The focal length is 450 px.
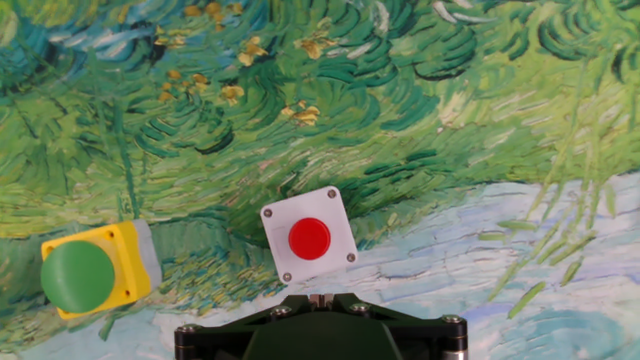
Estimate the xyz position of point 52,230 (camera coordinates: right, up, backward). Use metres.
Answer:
(-0.276, -0.045, -0.460)

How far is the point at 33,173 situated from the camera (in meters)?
0.459

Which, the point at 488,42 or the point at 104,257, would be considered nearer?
the point at 104,257

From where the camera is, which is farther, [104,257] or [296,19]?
[296,19]

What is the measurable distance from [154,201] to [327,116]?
7.73 inches

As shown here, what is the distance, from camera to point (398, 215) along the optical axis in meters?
0.464

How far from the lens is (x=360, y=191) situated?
0.463 metres

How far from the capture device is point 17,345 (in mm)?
461

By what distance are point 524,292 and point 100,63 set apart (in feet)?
1.607

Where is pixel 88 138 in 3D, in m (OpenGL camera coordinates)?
(-0.238, 0.048, -0.459)

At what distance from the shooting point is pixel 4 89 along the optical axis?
1.500 ft

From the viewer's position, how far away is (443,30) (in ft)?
1.518

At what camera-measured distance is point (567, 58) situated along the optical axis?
464 millimetres

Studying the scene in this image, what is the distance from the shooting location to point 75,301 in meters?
0.376

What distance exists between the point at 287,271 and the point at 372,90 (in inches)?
7.96

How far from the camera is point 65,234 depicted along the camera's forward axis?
1.510ft

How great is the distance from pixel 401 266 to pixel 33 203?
38.0cm

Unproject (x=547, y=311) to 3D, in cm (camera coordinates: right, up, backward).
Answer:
(22.9, -12.8, -46.4)

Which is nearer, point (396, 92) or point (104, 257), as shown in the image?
point (104, 257)

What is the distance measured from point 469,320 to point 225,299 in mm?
251

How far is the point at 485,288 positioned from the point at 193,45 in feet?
1.269
